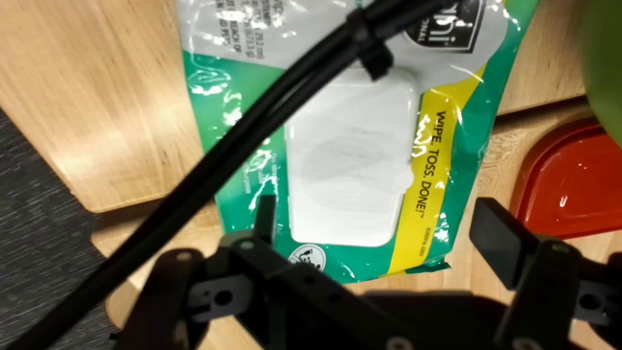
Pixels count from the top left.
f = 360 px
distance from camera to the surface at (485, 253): 15 centimeters.
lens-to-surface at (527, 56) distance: 21 centimeters.
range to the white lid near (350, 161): 17 centimeters.
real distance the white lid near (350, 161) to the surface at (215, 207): 12 centimeters.
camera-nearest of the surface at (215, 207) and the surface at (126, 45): The surface at (126, 45).
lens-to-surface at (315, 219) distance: 20 centimeters.
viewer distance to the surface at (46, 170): 125 centimeters.
